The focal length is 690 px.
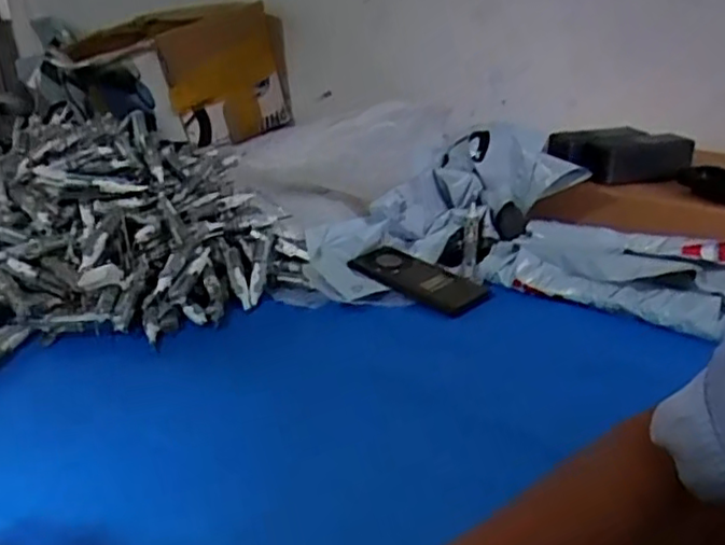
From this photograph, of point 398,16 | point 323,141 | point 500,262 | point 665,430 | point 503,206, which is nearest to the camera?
point 665,430

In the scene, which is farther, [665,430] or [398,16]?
[398,16]

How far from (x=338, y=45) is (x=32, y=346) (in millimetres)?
826

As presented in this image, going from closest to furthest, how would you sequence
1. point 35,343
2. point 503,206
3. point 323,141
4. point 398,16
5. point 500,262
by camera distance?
point 35,343, point 500,262, point 503,206, point 323,141, point 398,16

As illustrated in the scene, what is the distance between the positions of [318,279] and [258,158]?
0.313m

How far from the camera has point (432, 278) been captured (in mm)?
818

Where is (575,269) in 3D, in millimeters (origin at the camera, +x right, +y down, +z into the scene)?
(235, -3, 774)

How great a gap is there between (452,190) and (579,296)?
0.786 feet

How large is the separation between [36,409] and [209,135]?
807mm

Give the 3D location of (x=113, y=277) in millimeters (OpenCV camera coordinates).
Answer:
(-272, 5, 751)

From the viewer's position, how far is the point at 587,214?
849 mm

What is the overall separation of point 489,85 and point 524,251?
445 millimetres

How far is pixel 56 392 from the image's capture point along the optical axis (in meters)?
0.660

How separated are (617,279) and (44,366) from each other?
0.600 m

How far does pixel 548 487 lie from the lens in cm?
36.4

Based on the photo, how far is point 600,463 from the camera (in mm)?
363

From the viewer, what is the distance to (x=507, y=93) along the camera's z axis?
116.3 centimetres

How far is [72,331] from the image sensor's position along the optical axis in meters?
0.737

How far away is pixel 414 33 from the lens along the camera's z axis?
1.341 metres

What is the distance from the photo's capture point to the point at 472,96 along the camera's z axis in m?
1.171

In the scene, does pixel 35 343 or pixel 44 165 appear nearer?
pixel 35 343

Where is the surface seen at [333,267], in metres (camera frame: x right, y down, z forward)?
(-0.034, -0.006, 0.816)

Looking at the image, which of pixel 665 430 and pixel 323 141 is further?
pixel 323 141
